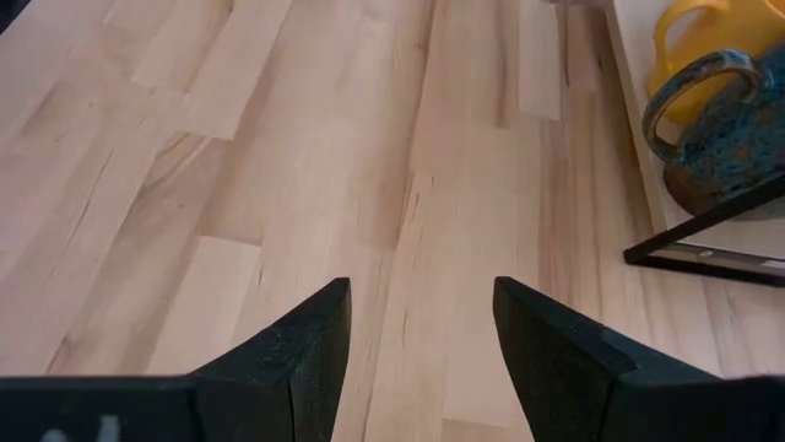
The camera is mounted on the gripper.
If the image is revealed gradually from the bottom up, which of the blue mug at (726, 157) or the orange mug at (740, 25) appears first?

the blue mug

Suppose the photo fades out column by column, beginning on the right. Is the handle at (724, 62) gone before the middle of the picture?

yes

